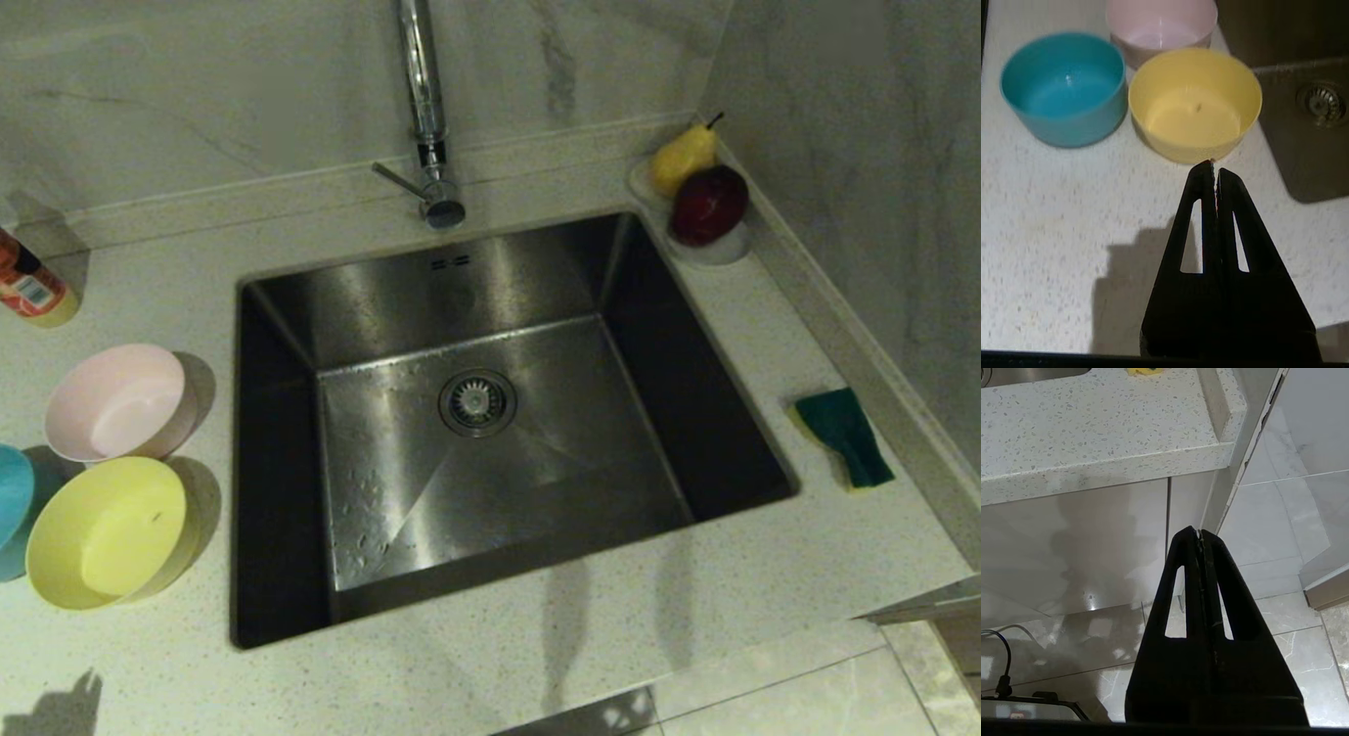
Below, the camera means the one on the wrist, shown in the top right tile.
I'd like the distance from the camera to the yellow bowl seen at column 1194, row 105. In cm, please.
34.7 cm
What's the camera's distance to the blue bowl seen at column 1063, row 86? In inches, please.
14.0 in
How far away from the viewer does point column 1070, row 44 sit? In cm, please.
33.7 cm
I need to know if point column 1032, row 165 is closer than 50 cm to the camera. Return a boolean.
True
